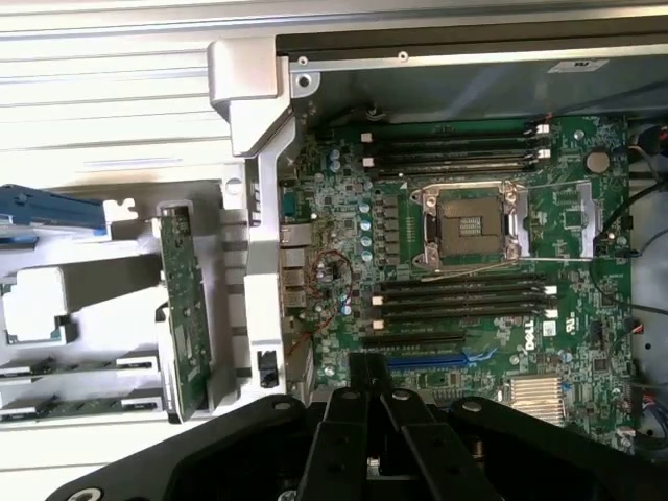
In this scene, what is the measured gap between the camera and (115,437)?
382 mm

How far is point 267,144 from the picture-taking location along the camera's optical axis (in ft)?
0.732

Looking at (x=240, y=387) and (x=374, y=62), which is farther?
(x=240, y=387)

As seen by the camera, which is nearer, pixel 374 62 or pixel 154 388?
pixel 374 62

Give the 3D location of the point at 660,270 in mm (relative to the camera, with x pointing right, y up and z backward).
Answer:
(299, -14, -372)

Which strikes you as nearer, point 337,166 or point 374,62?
point 374,62

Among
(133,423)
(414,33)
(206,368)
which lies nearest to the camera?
(414,33)

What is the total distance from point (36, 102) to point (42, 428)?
0.302m

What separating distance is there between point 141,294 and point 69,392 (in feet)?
0.374

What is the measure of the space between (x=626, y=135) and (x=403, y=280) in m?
0.235

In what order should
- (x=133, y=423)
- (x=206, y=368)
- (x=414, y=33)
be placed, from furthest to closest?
(x=133, y=423)
(x=206, y=368)
(x=414, y=33)

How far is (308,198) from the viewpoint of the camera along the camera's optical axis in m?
0.362

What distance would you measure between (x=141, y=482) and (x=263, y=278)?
0.139 m

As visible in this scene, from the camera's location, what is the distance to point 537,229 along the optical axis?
36.3cm

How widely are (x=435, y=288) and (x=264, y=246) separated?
0.192 metres

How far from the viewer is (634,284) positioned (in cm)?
37.1

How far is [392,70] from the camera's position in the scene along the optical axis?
8.42 inches

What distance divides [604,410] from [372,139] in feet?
1.064

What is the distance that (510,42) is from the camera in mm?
206

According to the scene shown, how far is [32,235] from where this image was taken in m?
0.365

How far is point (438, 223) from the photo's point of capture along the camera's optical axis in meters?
0.360

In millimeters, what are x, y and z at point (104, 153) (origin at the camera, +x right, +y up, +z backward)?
(-209, 92, -371)

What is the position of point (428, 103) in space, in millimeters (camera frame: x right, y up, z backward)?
(73, 116, -314)
